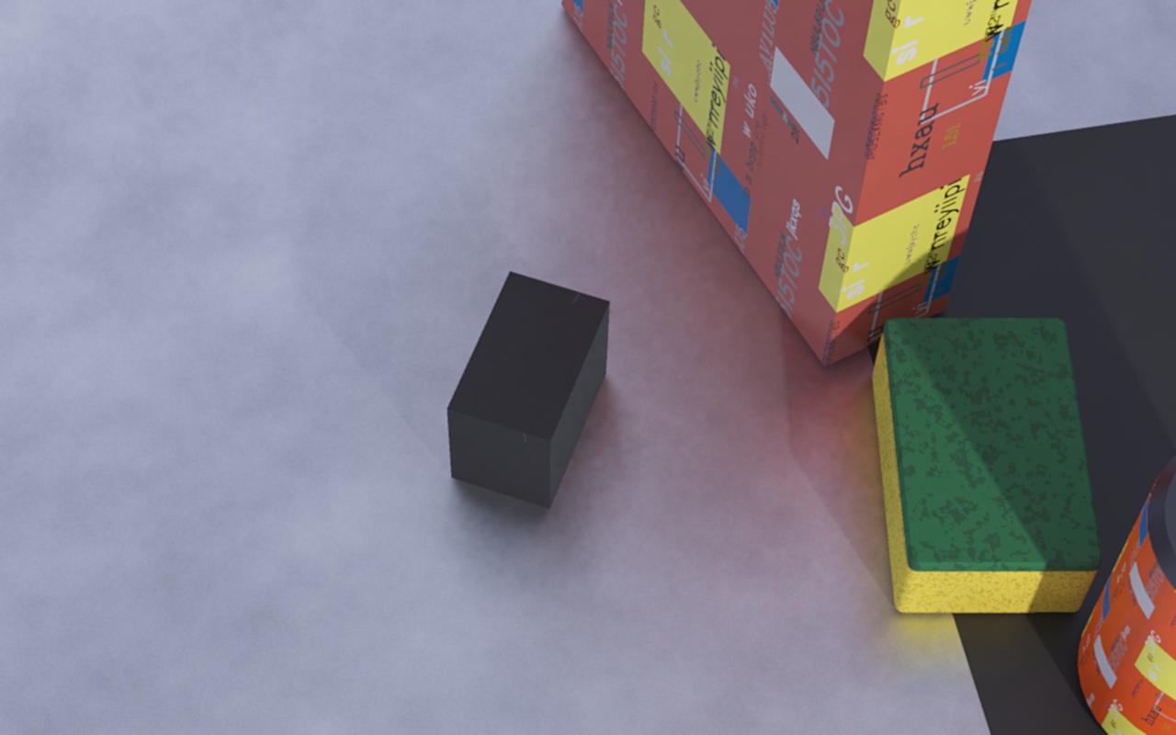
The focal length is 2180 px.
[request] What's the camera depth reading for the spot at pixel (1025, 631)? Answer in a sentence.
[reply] The spot at pixel (1025, 631) appears at a camera distance of 75.6 cm.
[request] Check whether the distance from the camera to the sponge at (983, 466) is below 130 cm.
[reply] Yes.
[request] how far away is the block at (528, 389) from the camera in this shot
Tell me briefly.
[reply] The scene depth at the block at (528, 389) is 75.0 cm.
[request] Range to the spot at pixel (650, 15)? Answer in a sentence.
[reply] The range from the camera to the spot at pixel (650, 15) is 82.4 cm.
